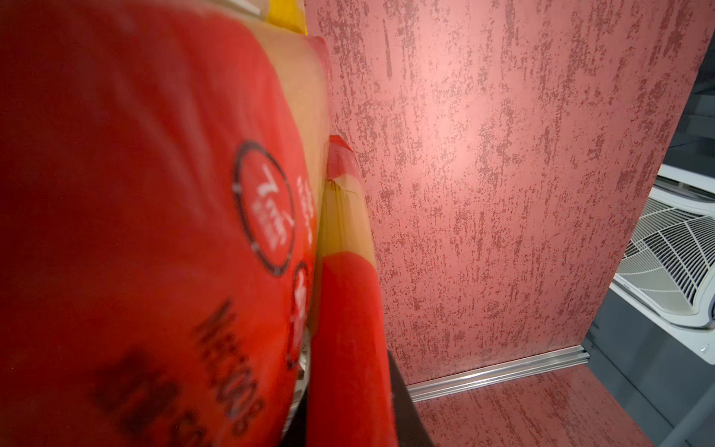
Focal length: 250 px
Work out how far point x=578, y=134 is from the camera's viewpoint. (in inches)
I'd estimate 16.3in.

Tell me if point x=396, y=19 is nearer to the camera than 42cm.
yes

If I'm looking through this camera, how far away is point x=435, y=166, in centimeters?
42.4cm.

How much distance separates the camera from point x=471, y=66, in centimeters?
I'd estimate 35.6cm.

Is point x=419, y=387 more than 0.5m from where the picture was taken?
yes

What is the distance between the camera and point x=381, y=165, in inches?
Its depth is about 16.5in.

